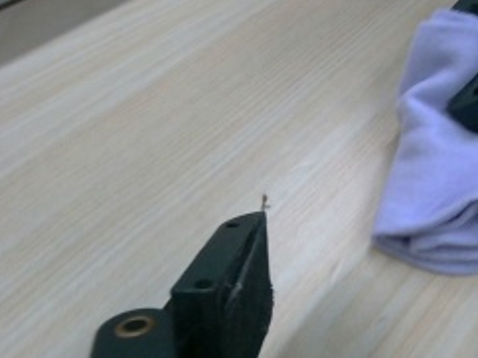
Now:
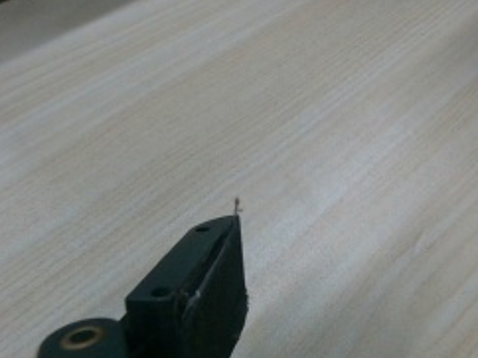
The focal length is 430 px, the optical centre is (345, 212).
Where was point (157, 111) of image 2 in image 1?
[63, 160]
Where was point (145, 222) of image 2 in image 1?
[48, 278]
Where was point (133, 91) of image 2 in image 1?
[38, 141]
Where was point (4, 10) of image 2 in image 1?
out of view
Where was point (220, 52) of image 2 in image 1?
[131, 94]
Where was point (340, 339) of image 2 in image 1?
out of view
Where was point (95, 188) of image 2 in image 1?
out of view
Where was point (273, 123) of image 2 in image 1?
[185, 164]
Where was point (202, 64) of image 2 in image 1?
[112, 107]
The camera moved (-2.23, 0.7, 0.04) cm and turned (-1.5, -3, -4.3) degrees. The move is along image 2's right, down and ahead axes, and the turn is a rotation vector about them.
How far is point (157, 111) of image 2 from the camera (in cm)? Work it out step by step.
Match in image 1: (63, 160)
Lens distortion: small
With the camera's turn undone = (63, 160) rotated by (1.5, 3, 4.3) degrees = (98, 131)
Parallax in x = 98 - 157 = -59 px
Pixels from centre = 98 - 345 = -247 px
Depth = (focal length · move right - pixels from centre · move ahead) / parallax = (430 · (-2.23) - (-247) · 0.04) / (-59) = (-958.9 - (-9.88)) / (-59) = -949.02 / (-59) = 16.1 cm
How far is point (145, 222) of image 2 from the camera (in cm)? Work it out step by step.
Match in image 1: (48, 278)
Lens distortion: small
With the camera's turn undone = (48, 278) rotated by (1.5, 3, 4.3) degrees = (77, 244)
Parallax in x = 77 - 145 = -68 px
Pixels from centre = 77 - 345 = -268 px
Depth = (focal length · move right - pixels from centre · move ahead) / parallax = (430 · (-2.23) - (-268) · 0.04) / (-68) = (-958.9 - (-10.72)) / (-68) = -948.18 / (-68) = 13.9 cm
